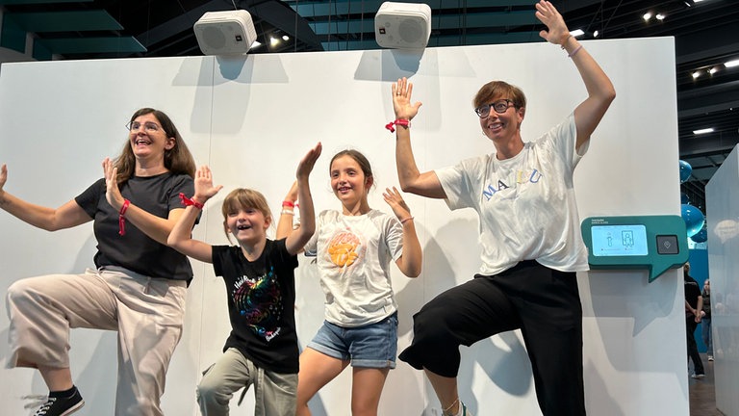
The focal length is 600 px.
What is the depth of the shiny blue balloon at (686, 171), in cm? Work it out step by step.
Opposite edges: (682, 159), (683, 183)
Real size ≈ 34.3 cm
Apparent size = √((683 − 682)² + (183 − 159)²) = 24 px
Distance from the camera = focal length × real size / apparent size = 600 × 34.3 / 24 = 857.5 cm
